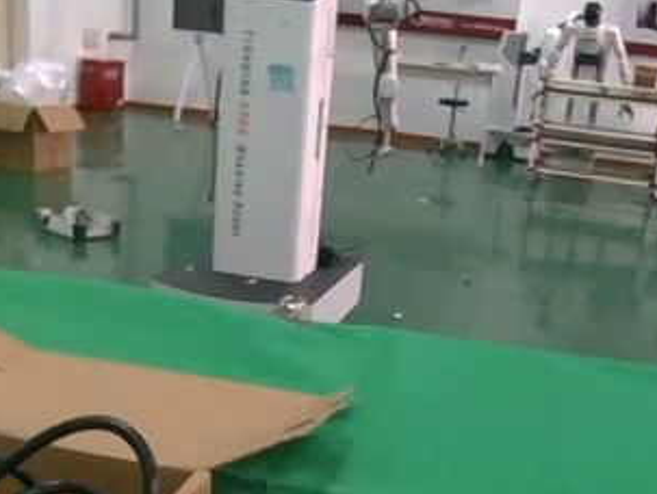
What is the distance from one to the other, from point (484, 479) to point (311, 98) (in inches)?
86.44

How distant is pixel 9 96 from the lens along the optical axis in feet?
17.952

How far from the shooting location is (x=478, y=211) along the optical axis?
5165 mm

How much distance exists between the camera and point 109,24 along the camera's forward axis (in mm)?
7329

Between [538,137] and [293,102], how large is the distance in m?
3.931

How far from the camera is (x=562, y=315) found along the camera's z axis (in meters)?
3.472

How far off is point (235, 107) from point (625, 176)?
4264 millimetres

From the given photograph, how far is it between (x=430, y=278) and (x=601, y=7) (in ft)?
11.660

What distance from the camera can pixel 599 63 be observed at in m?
6.120

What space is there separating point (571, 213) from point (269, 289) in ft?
10.233

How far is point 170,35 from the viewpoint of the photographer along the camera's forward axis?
23.330 feet

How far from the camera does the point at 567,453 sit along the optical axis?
1.880 feet

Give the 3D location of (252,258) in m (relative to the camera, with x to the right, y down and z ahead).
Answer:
(-0.239, 0.042, 2.782)

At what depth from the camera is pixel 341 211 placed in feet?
16.185

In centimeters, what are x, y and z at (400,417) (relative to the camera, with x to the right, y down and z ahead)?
(5.3, 12.4, 61.2)

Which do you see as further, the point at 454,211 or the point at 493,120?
the point at 493,120

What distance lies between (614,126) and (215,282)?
4.293 m

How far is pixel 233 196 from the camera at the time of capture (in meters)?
2.754

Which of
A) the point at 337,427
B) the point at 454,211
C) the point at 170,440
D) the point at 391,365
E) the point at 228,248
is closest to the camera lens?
the point at 170,440

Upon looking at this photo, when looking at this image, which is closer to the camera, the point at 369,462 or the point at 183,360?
the point at 369,462

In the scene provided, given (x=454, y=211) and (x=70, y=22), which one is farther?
(x=70, y=22)

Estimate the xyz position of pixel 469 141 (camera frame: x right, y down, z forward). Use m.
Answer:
(1.110, -0.817, 6.662)

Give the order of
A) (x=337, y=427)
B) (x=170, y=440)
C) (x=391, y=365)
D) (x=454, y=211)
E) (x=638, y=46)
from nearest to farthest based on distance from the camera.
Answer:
(x=170, y=440) → (x=337, y=427) → (x=391, y=365) → (x=454, y=211) → (x=638, y=46)
